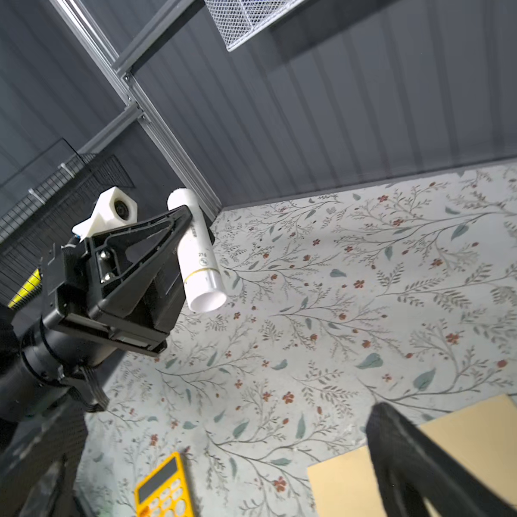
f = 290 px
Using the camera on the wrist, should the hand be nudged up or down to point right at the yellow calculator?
Down.
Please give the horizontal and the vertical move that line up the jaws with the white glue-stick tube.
1.6 centimeters left, then 0.2 centimeters up.
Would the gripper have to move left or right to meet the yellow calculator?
Left.
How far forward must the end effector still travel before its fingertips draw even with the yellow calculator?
16.5 centimeters.
